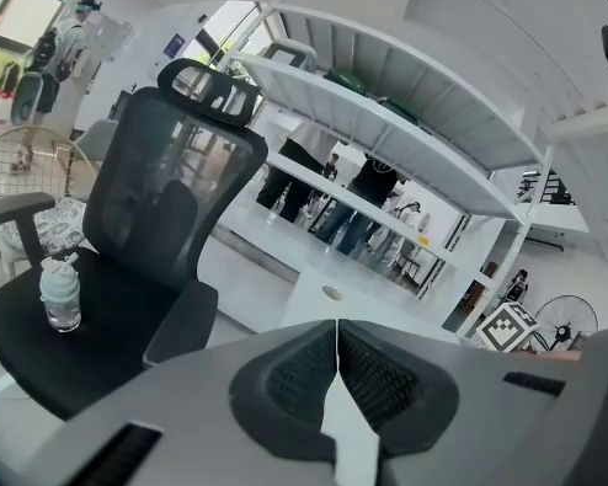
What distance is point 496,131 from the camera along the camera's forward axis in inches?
26.62

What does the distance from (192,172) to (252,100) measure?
0.30 meters

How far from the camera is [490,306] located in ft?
10.79

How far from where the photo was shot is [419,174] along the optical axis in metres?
1.19

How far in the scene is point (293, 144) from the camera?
60.91 inches

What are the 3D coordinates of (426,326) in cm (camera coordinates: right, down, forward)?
(41.7, 30.5, 53.9)

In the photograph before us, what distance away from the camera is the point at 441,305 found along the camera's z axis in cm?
131.1

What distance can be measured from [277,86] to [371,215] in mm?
1063

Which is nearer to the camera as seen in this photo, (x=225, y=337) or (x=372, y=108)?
(x=372, y=108)

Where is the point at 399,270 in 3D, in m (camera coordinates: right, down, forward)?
(2.494, 0.750, 4.497)

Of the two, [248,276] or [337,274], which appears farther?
[248,276]

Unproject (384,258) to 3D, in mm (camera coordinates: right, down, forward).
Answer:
(2147, 452, 4693)

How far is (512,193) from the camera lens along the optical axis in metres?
0.94

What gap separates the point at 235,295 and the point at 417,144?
4.983ft

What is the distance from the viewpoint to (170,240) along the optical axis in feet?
1.76

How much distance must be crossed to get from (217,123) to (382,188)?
54.57 inches

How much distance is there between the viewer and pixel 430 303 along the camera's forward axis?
1398 mm

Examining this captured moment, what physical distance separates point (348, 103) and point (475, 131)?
3.137ft

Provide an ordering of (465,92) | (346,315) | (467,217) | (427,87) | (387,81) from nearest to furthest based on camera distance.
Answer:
1. (346,315)
2. (465,92)
3. (427,87)
4. (387,81)
5. (467,217)

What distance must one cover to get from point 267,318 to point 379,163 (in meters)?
1.51

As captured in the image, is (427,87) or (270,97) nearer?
(427,87)

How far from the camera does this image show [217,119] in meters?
0.52

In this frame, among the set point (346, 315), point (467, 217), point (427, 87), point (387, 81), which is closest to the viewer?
point (346, 315)
